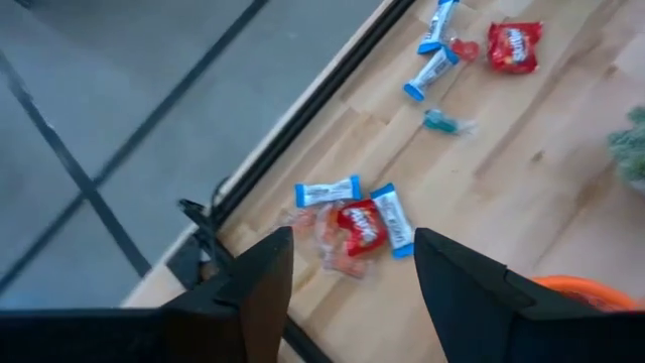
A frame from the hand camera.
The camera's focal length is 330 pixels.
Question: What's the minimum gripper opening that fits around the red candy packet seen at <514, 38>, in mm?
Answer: 58 millimetres.

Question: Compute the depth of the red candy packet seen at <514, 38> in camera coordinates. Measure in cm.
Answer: 43.7 centimetres.

